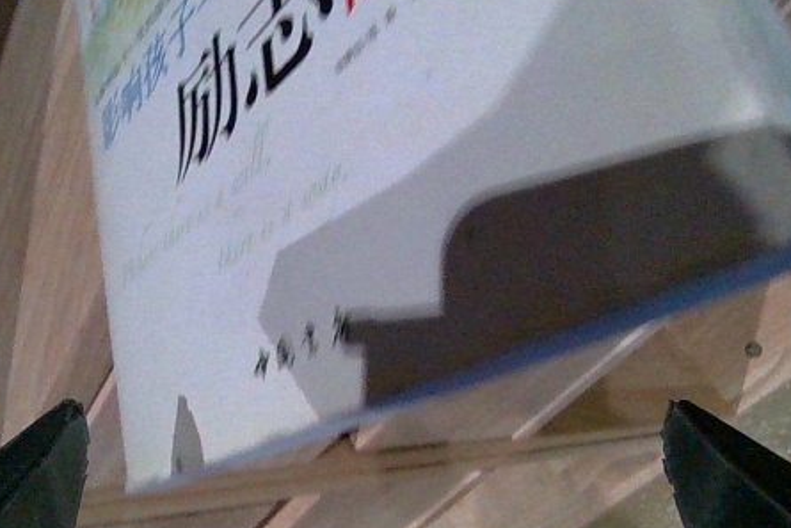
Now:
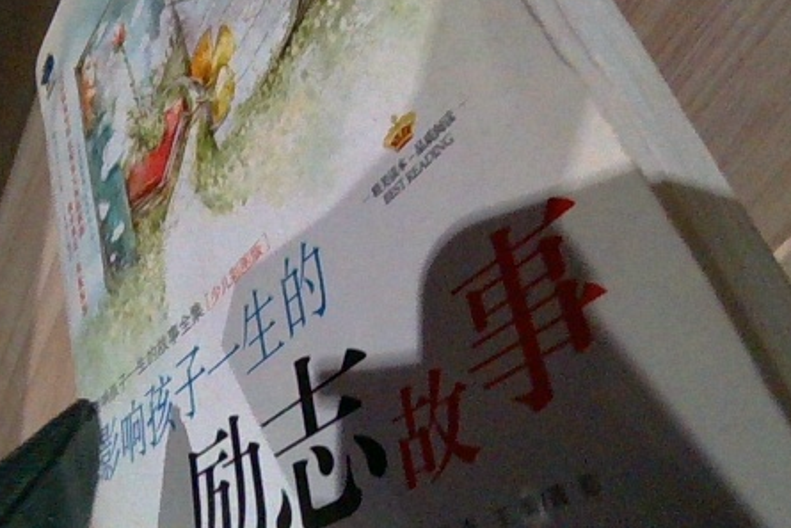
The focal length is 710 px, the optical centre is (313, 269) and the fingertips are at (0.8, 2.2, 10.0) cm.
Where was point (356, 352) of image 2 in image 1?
out of view
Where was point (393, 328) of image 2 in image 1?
out of view
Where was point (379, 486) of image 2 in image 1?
[326, 23]
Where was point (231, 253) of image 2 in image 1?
out of view
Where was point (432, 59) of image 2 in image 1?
out of view
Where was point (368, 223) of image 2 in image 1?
out of view
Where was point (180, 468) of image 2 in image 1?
[170, 102]
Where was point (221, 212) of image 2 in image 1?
out of view
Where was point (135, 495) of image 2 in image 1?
[131, 145]
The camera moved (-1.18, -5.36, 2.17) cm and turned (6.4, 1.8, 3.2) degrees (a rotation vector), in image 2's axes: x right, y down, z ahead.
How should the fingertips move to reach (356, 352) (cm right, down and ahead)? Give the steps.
In image 1: out of view, so can't triangulate
Estimated depth ≈ 9.7 cm
Right of the camera = (x − centre x) × depth / focal length = (356 − 313) × 9.7 / 710 = 0.6 cm
Down from the camera = (y − centre y) × depth / focal length = (352 − 269) × 9.7 / 710 = 1.1 cm
From the fingertips = (right, down, depth) − fingertips = (0.6, 1.1, 9.7) − (0.8, 2.2, 10.0) = (-0.2, -1.1, -0.3) cm
If I closed now, would that point be between the fingertips? maybe
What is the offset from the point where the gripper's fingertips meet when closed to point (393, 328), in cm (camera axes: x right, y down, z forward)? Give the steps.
In image 1: out of view, so can't triangulate
Estimated depth ≈ 9.2 cm
Right of the camera = (x − centre x) × depth / focal length = (393 − 313) × 9.2 / 710 = 1.0 cm
Down from the camera = (y − centre y) × depth / focal length = (328 − 269) × 9.2 / 710 = 0.8 cm
From the fingertips = (right, down, depth) − fingertips = (1.0, 0.8, 9.2) − (0.8, 2.2, 10.0) = (0.2, -1.4, -0.8) cm
If I closed now, would that point be between the fingertips? maybe
